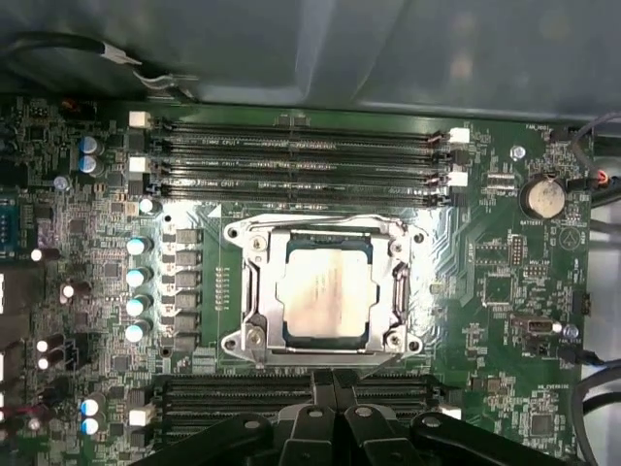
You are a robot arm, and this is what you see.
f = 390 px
Query: Please estimate how far point column 19, row 132 lies from the cpu cover near column 260, row 292. In centimeters, please. Return JSON.
Result: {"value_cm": 13.8}
Query: Assess if the cpu cover near column 260, row 292 is at a larger distance from the camera than point column 90, row 27. Return JSON.
Result: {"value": true}
Query: What's the distance to point column 607, row 108 from the camera position? In centimeters, please. Return JSON.
Result: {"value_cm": 18.4}
Query: What's the straight distance from point column 607, row 108 over to point column 116, row 294? In centimeters, please. Return JSON.
Result: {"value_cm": 25.5}
Query: Distance of point column 19, row 132 from camera < 10 cm? Return JSON.
Result: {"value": false}
Query: Range to point column 17, row 207? In centimeters, please. Return JSON.
Result: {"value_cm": 18.2}
Query: Is it more than 30 cm from the camera to point column 116, row 294? Return JSON.
Result: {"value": false}
Query: Depth reading at point column 372, row 428? In centimeters, please. Return JSON.
Result: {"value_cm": 10.4}
